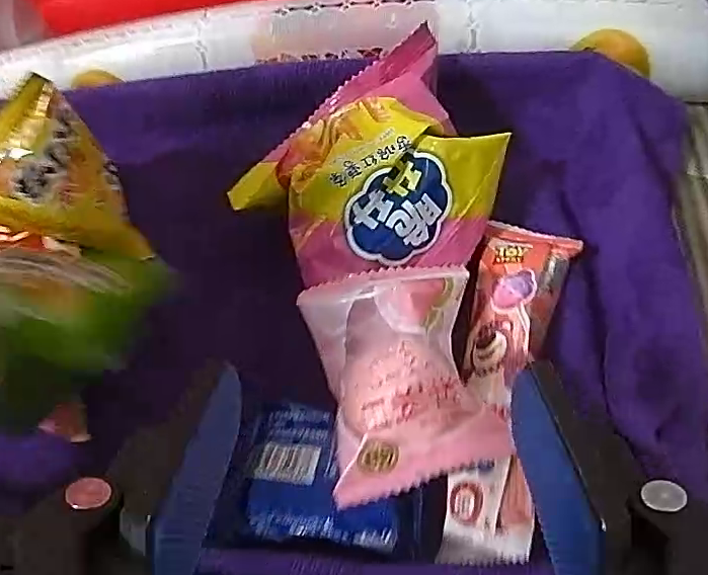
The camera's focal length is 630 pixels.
1. Is the point at (341, 434) more in the foreground than the point at (544, 131)?
Yep.
2. Tell me the distance from the camera to the point at (538, 550).
About 0.157 meters.
3. I'm checking: the point at (203, 293) further than 0.1 meters from the camera?
Yep.
4. How long would a straight line from the point at (538, 550) to the point at (341, 434) be?
About 0.066 meters.
5. Distance of the point at (696, 170) from the lens?
About 0.246 meters.
6. From the viewpoint of this shot, is the point at (263, 306) under 0.1 meters away?
Nope.
7. How far away does the point at (225, 65) sit from the point where this was shot?
About 0.270 meters.
